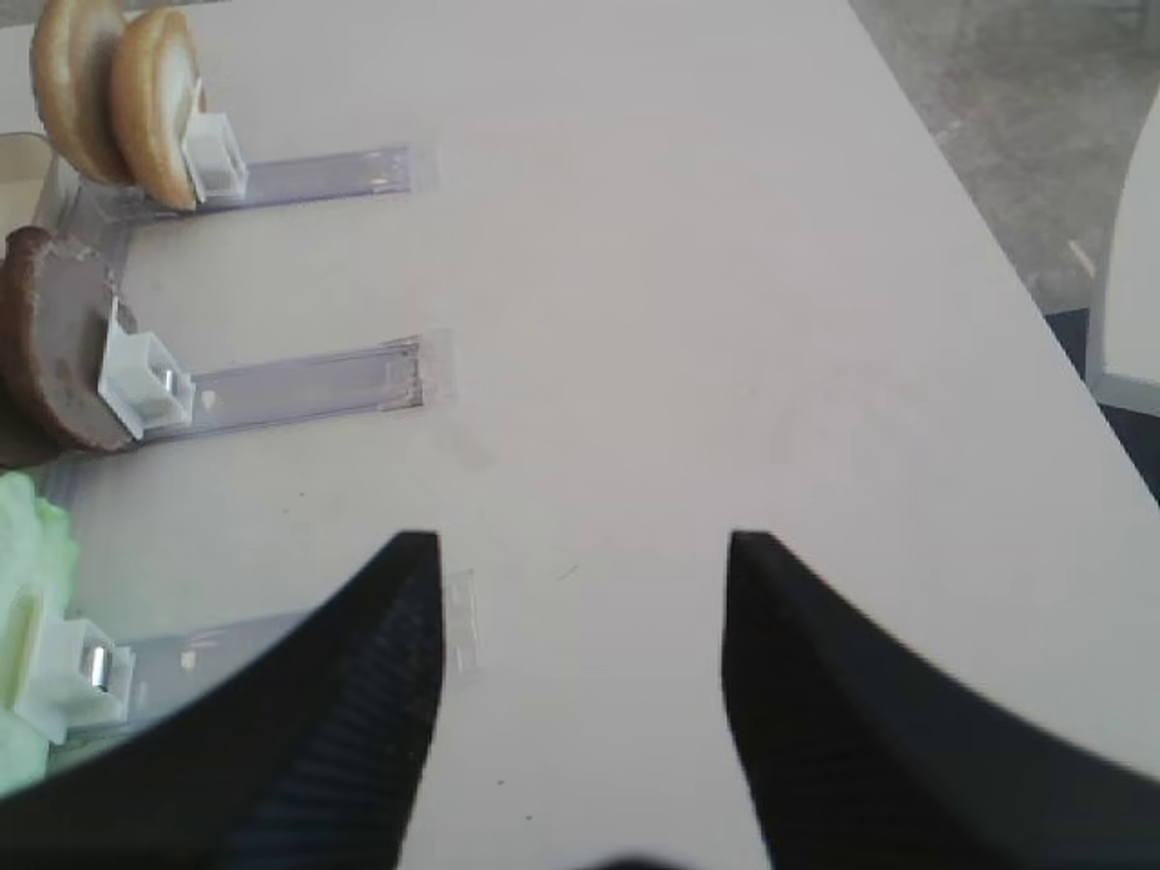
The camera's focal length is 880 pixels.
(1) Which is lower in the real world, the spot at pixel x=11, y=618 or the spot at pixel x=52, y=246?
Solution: spot at pixel x=11, y=618
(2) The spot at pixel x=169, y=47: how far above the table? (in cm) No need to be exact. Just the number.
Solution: 8
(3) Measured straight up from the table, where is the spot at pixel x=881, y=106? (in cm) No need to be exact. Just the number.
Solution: 0
